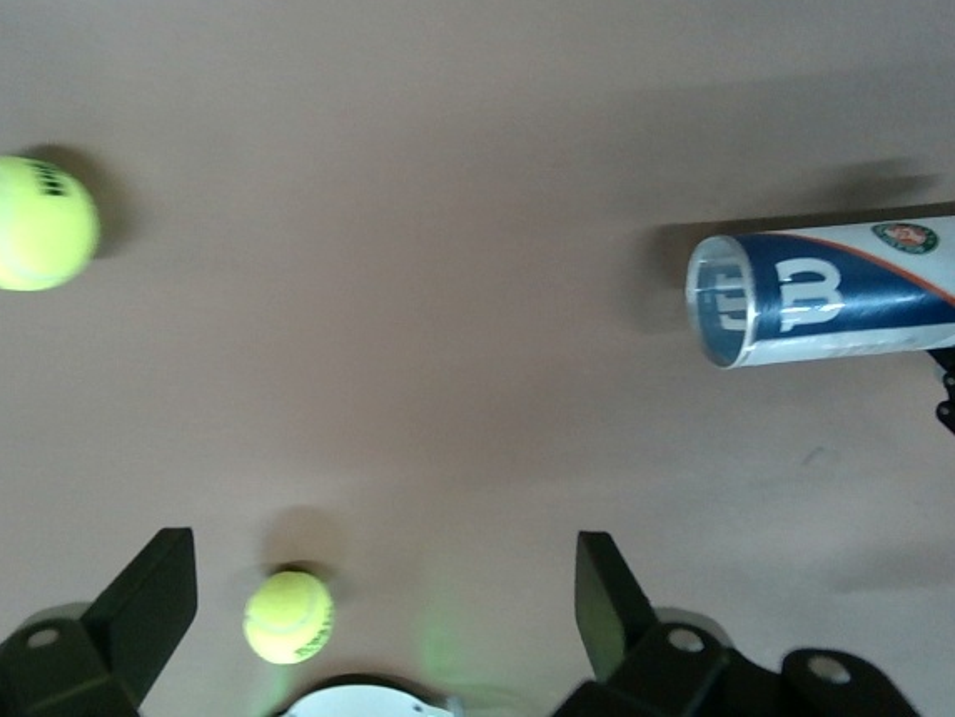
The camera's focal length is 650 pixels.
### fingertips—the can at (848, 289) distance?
11.7 inches

